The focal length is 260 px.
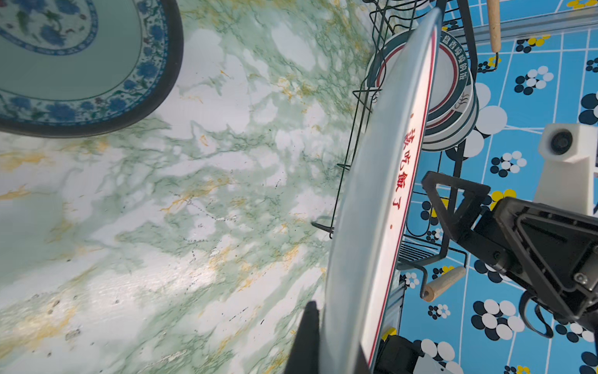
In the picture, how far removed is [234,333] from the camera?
1.175 feet

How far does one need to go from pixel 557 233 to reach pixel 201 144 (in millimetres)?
307

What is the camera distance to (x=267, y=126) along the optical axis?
34.1 centimetres

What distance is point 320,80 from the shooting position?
40.2 cm

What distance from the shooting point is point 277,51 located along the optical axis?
332mm

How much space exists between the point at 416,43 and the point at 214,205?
26.9 cm

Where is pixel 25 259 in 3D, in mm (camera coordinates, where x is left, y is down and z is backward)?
(190, 46, -204)

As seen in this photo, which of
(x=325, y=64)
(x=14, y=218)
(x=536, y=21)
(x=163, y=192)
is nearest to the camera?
(x=14, y=218)

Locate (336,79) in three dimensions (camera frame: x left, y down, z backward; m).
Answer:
(-0.067, -0.175, -0.431)

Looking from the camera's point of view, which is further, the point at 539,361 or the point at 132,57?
the point at 539,361

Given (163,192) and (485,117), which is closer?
(163,192)

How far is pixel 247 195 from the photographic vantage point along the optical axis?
1.102ft

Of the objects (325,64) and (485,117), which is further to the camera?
(485,117)

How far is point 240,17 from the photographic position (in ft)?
0.94

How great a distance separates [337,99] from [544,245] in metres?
0.35

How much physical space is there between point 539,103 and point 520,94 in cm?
5.1

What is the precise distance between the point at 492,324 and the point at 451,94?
2.033 ft

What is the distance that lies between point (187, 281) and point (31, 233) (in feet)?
0.44

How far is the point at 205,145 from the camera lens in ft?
0.93

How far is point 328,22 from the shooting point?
39.4 cm

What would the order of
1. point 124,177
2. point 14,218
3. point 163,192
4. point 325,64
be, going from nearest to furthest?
point 14,218 < point 124,177 < point 163,192 < point 325,64

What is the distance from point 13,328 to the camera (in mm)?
207

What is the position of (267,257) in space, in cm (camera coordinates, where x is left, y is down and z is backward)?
(4.1, 9.1, -38.0)
